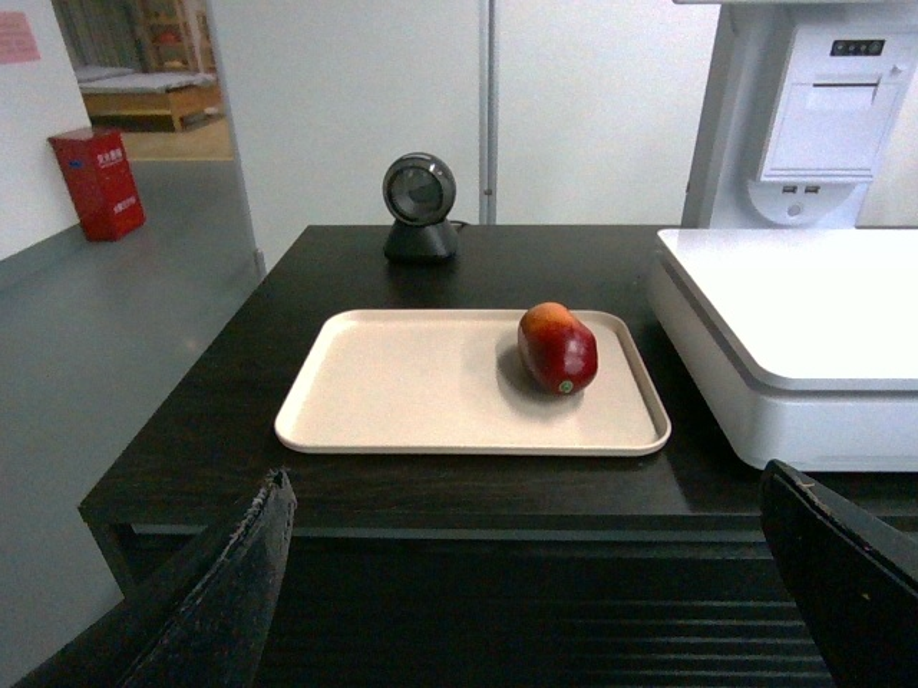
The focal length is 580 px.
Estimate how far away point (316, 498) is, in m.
0.394
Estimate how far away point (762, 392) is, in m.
0.372
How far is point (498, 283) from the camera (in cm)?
69.7
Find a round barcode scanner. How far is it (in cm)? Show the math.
Position in the image: (419, 182)
Opposite edges: (418, 152), (421, 261)
Size in the image = sqrt((421 - 418)^2 + (261 - 152)^2) = 109 px
Physical size ≈ 13.4 cm
Depth = focal length * physical size / size in the image = 580 * 13.4 / 109 = 71.3 cm
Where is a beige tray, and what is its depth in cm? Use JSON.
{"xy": [390, 380], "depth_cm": 51.4}
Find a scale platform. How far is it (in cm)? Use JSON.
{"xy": [789, 402], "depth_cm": 36.3}
